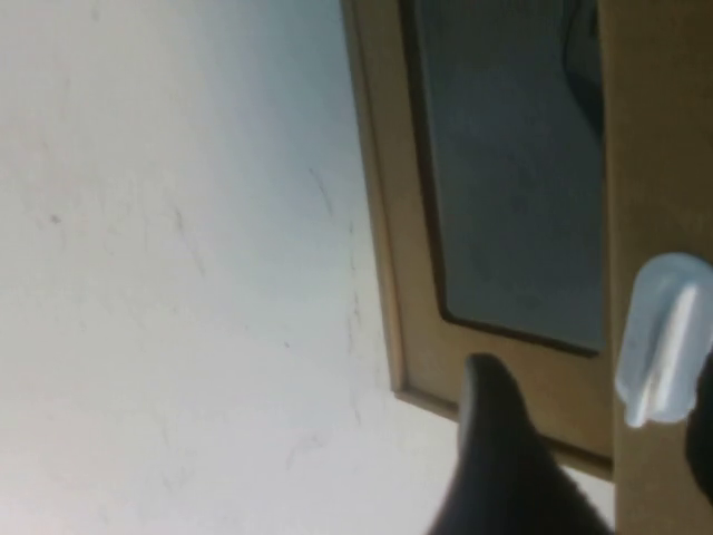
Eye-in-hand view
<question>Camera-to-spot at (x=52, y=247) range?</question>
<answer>approx. 21.1 centimetres</answer>
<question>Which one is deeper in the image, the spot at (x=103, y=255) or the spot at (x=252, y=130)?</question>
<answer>the spot at (x=252, y=130)</answer>
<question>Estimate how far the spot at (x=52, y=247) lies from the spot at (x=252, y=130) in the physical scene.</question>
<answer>approx. 8.7 centimetres</answer>
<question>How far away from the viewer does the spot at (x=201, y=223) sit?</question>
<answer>approx. 24.8 centimetres</answer>
